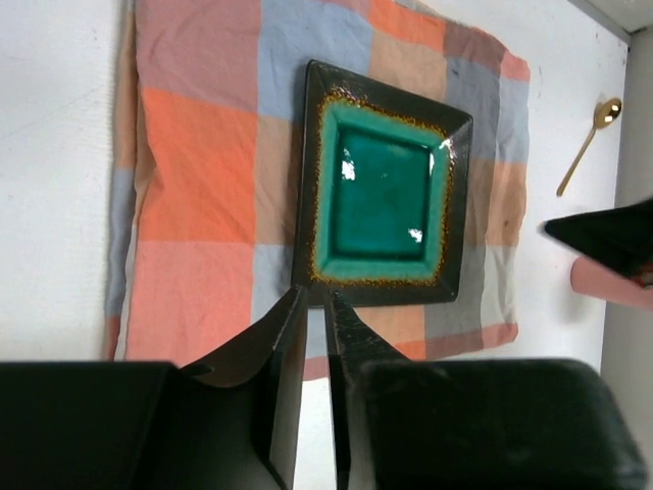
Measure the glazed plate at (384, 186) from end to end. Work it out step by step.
True size: about 20.8 cm
Edge pixels: (374, 304), (390, 86)
Size in the image = sqrt((390 - 374)^2 + (304 - 86)^2) = 219 px
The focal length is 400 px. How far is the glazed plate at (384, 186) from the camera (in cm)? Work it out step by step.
Depth = focal length * true size / size in the image = 400 * 20.8 / 219 = 38.0 cm
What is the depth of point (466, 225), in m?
0.46
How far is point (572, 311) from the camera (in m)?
0.64
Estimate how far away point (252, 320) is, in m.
0.33
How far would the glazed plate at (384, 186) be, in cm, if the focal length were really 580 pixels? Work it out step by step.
Depth = focal length * true size / size in the image = 580 * 20.8 / 219 = 55.1 cm
